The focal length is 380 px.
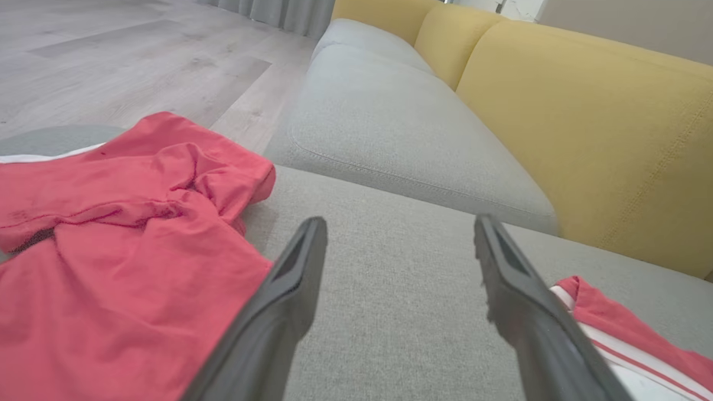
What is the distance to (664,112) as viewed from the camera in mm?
578

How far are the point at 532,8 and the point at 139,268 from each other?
6.774 feet

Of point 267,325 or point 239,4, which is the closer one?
point 267,325

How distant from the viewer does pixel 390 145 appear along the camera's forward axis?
663mm

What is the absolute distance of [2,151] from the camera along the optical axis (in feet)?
1.153

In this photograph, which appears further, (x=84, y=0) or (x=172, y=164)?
(x=84, y=0)

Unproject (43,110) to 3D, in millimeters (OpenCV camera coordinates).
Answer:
(-880, -254, 1118)

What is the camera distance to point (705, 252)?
0.642 metres

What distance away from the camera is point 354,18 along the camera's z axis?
2667mm

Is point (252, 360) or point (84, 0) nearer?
point (252, 360)

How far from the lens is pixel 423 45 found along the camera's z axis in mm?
2361

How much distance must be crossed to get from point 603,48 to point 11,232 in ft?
3.415

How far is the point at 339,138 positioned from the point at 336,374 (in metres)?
0.464

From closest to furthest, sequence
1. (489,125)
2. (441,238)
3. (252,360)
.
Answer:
1. (252,360)
2. (441,238)
3. (489,125)

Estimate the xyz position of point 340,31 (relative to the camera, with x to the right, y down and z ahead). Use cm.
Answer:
(-8.1, -86.7, 192.7)

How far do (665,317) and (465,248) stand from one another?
0.243 metres

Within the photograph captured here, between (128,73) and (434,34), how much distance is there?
1.565 metres

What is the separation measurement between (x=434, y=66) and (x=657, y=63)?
139.4 centimetres

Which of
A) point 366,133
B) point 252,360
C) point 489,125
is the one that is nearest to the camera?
point 252,360

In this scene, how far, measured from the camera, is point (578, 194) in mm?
718

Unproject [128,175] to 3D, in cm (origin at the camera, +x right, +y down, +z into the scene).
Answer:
(-16.6, -1.8, 29.0)

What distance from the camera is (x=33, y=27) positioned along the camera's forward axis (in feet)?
5.403

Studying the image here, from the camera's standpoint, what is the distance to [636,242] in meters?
0.634
